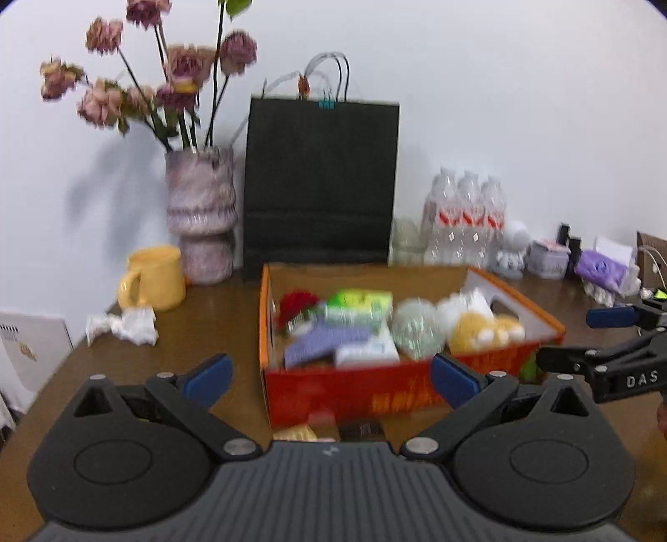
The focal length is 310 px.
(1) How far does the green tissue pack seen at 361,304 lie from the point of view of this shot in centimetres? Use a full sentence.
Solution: The green tissue pack seen at 361,304 is at a depth of 32.4 cm.
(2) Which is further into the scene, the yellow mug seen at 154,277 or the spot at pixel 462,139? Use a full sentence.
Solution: Of the yellow mug seen at 154,277 and the spot at pixel 462,139, the one farther from the camera is the spot at pixel 462,139.
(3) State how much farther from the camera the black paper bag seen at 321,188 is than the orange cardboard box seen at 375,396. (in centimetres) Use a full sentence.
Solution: Taking the orange cardboard box seen at 375,396 as the reference, the black paper bag seen at 321,188 is farther away by 25.3 cm.
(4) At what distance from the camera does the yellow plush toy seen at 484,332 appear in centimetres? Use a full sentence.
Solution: The camera sees the yellow plush toy seen at 484,332 at a depth of 31.3 cm.
